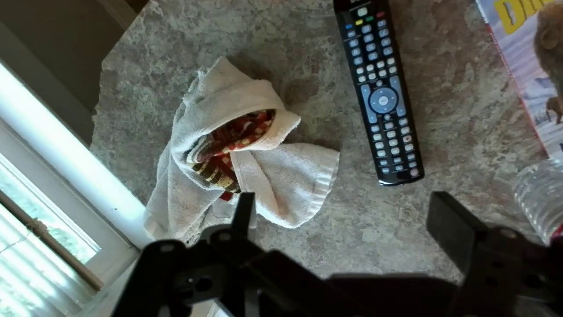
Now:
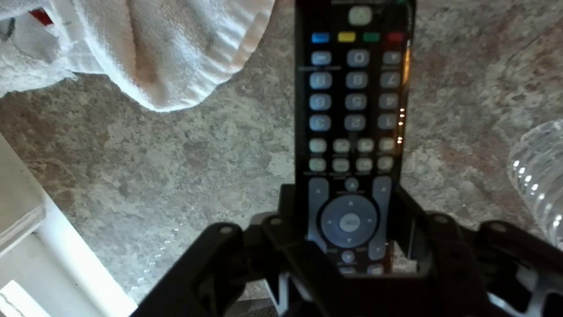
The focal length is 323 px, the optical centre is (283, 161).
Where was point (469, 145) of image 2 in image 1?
[484, 192]
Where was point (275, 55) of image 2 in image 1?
[347, 177]
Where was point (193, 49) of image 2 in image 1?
[306, 192]
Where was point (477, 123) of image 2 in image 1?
[483, 178]
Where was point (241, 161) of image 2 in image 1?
[344, 239]
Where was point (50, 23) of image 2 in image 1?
[230, 198]
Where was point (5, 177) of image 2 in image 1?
hidden
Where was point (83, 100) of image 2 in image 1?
hidden
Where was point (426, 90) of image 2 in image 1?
[442, 170]
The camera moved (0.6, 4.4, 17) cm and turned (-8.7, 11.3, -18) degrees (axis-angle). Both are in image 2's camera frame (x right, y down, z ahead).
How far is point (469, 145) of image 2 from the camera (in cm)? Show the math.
Match in image 1: (484, 192)
Lens distortion: small
With the camera's turn undone = (484, 192) rotated by (8.7, -11.3, 18) degrees = (393, 188)
Disparity in x = 393 - 469 = -76 px
Pixels from centre = 393 - 283 = 110 px
Depth = (focal length × move right - pixels from centre × move ahead) / disparity = (323 × 0.6 - 110 × 17) / (-76) = (193.8 - 1870) / (-76) = -1676.2 / (-76) = 22.1 cm
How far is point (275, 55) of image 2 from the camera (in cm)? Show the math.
Match in image 1: (347, 177)
Lens distortion: small
With the camera's turn undone = (347, 177) rotated by (8.7, -11.3, 18) degrees = (283, 137)
Disparity in y = 137 - 55 = 82 px
Pixels from centre = 137 - 161 = -24 px
Depth = (focal length × move down - pixels from centre × move ahead) / disparity = (323 × 4.4 - (-24) × 17) / 82 = (1421.2 - (-408)) / 82 = 1829.2 / 82 = 22.3 cm
